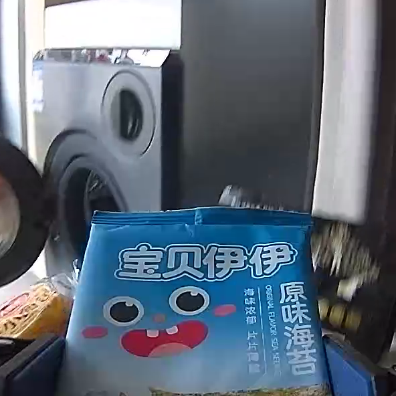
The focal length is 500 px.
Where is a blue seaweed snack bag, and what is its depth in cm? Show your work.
Position in the image: (192, 338)
Edges: (66, 349), (321, 340)
Size in the image = sqrt((321 - 66)**2 + (349 - 340)**2) = 255 px
Real size ~ 7.1 cm
Distance = focal length * real size / size in the image = 500 * 7.1 / 255 = 13.9 cm
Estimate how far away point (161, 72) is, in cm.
90.8
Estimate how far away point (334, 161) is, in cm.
61.1
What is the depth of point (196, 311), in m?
0.14
